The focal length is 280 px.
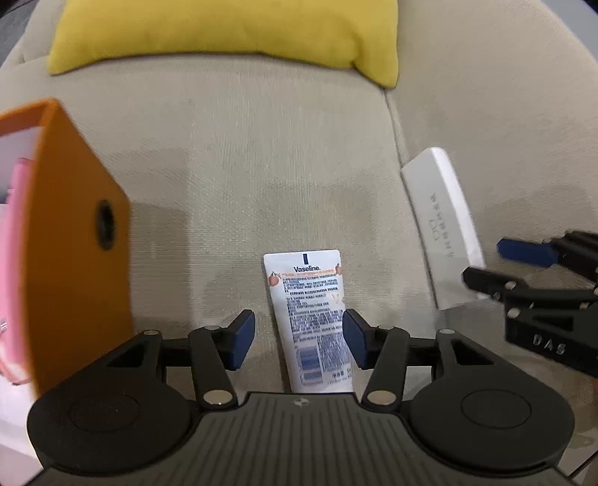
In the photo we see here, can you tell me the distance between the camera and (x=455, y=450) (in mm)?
38

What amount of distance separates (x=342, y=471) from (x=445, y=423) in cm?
2.5

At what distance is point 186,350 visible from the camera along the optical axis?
85 mm

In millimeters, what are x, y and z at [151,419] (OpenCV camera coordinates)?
(-33, 37, 47)

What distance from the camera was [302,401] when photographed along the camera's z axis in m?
0.060

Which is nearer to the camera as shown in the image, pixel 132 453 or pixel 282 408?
pixel 132 453

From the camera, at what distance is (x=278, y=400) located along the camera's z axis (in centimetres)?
6.0

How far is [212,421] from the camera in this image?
0.168 ft

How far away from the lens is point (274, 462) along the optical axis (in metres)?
0.041

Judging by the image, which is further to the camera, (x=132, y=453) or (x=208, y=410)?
(x=208, y=410)

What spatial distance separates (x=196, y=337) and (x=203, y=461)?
56 mm

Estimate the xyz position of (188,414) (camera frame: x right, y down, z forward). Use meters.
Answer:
(-0.025, 0.037, 0.051)

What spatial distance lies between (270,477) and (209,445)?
0.047 ft

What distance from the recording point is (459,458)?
36 mm

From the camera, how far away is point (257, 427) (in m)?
0.051

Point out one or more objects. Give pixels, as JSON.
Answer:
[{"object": "tube", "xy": [310, 322]}, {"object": "sofa", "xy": [262, 150]}, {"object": "orange bin", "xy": [75, 243]}]
